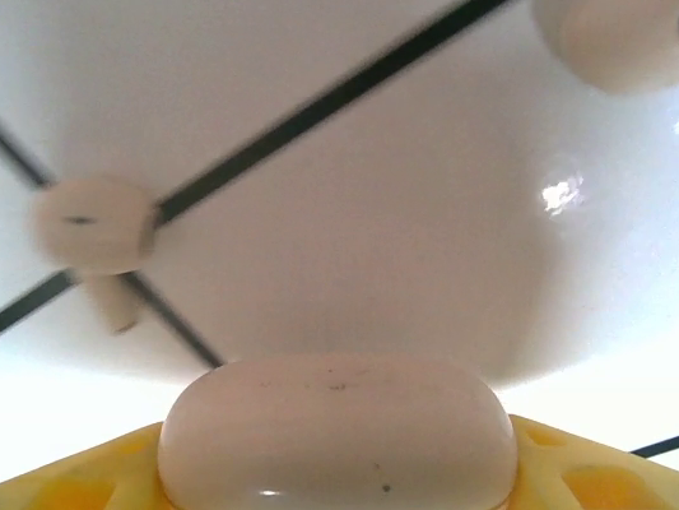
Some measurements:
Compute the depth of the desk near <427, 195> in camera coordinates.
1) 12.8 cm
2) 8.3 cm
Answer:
2
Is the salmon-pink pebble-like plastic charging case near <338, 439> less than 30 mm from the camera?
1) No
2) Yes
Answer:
1
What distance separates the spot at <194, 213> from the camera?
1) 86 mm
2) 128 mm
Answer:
1
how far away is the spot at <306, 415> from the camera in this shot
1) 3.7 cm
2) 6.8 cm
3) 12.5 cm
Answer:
2
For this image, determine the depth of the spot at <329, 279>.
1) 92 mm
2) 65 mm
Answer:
1
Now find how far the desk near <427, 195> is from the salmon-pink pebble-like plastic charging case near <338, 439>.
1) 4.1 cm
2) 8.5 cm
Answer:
1
